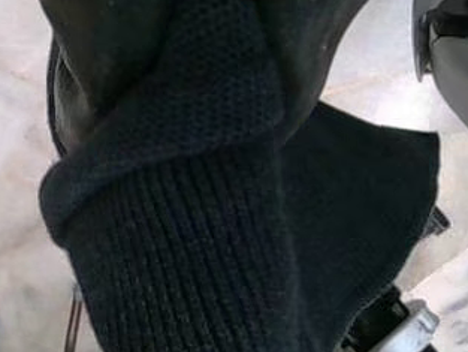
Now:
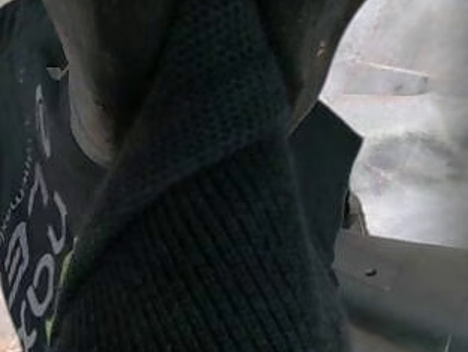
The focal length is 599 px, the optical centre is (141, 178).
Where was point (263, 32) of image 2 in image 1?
on the gripper
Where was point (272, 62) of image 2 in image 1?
on the gripper
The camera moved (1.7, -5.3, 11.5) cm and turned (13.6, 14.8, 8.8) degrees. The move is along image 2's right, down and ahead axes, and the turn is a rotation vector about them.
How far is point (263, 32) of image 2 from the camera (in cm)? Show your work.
Match in image 1: it moves with the camera, so can't triangulate
Depth by eye ≈ 6.3 cm
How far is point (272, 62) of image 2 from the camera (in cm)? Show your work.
Match in image 1: it moves with the camera, so can't triangulate
Depth by eye ≈ 6.1 cm
